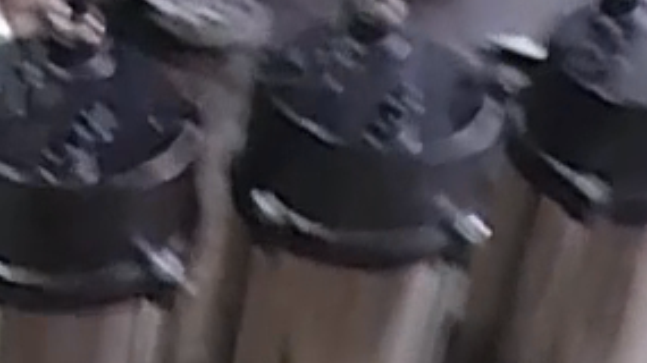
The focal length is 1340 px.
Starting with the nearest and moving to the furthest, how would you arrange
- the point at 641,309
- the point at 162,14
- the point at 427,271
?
the point at 427,271 → the point at 641,309 → the point at 162,14

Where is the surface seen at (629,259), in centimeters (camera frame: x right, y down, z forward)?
(15.3, 4.0, 68.1)

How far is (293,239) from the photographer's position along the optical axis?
60.0 centimetres

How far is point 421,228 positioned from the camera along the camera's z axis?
23.78 inches

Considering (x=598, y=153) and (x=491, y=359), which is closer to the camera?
(x=598, y=153)

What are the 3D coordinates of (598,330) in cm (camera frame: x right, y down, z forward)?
(14.5, 7.9, 71.4)

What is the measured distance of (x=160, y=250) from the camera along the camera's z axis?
557 mm

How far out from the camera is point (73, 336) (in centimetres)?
62.5

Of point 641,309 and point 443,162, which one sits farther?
point 641,309

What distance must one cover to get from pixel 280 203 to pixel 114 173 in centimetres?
9.2

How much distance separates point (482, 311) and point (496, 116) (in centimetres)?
16.9

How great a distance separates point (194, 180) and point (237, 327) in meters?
0.136

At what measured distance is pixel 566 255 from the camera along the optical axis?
68.1cm

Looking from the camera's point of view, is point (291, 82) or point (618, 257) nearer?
point (291, 82)

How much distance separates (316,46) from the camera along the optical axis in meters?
0.608

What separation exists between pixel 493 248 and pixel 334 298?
0.112 meters

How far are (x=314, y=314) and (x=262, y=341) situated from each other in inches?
1.23

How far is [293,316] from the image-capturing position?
0.667 meters

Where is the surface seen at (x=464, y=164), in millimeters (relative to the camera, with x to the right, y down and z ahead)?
(61, -7, 587)

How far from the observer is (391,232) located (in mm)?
604

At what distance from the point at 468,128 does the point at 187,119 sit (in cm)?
12.3

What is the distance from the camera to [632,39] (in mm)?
672

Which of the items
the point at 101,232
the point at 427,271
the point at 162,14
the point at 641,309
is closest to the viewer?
the point at 101,232
